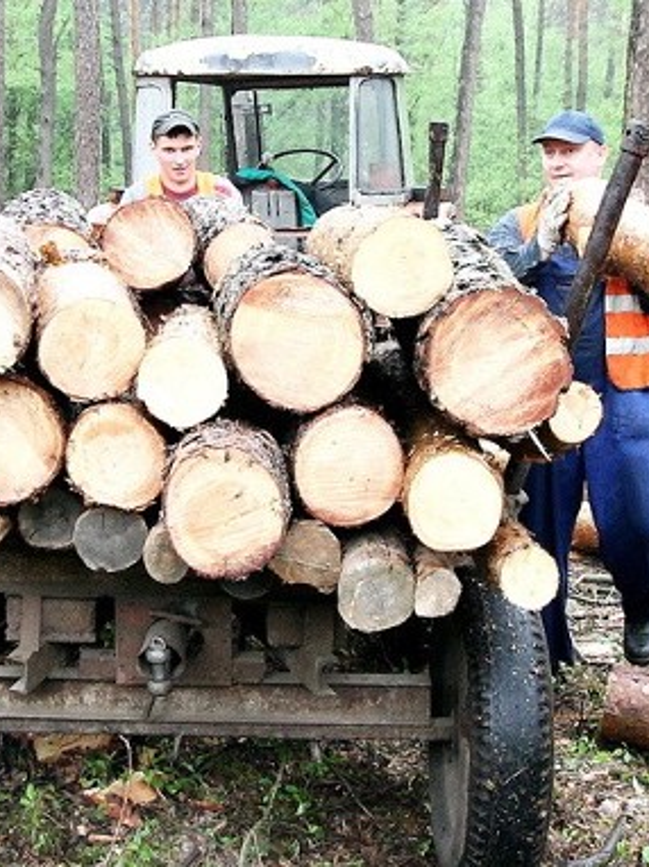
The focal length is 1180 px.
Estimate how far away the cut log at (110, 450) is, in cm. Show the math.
Edge pixels: (123, 401), (123, 511)
Physical size ≈ 27.1 cm
Size in pixels = 511 - 401 = 110 px
Distance from the camera = focal length * physical size / size in pixels = 1180 * 27.1 / 110 = 290.7 cm
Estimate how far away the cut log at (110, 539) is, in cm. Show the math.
Edge pixels: (71, 537), (147, 537)
Physical size ≈ 19.1 cm
Size in pixels = 147 - 71 = 76 px
Distance from the camera = focal length * physical size / size in pixels = 1180 * 19.1 / 76 = 296.6 cm
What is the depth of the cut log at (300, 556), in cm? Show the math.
Edge pixels: (315, 520), (316, 591)
Physical size ≈ 17.9 cm
Size in pixels = sqrt((316 - 315)^2 + (591 - 520)^2) = 71 px
Distance from the camera = focal length * physical size / size in pixels = 1180 * 17.9 / 71 = 297.5 cm
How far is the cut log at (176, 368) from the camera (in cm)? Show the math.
Edge pixels: (183, 304), (183, 432)
Physical size ≈ 31.5 cm
Size in pixels = 432 - 304 = 128 px
Distance from the camera = focal length * physical size / size in pixels = 1180 * 31.5 / 128 = 290.4 cm
